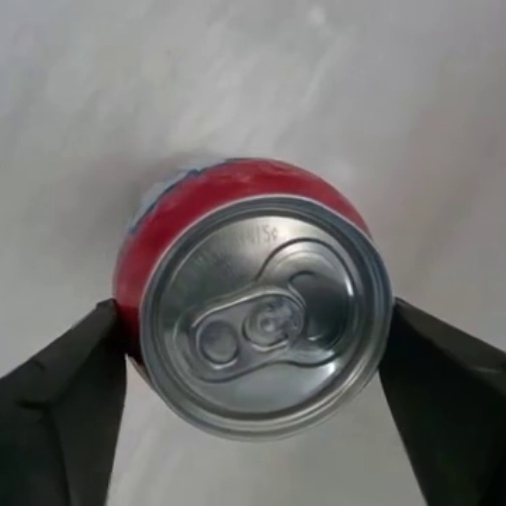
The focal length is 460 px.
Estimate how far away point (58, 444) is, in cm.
6.8
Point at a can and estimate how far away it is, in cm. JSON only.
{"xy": [255, 297], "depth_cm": 10.1}
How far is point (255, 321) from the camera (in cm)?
10.2
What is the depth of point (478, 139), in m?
0.24
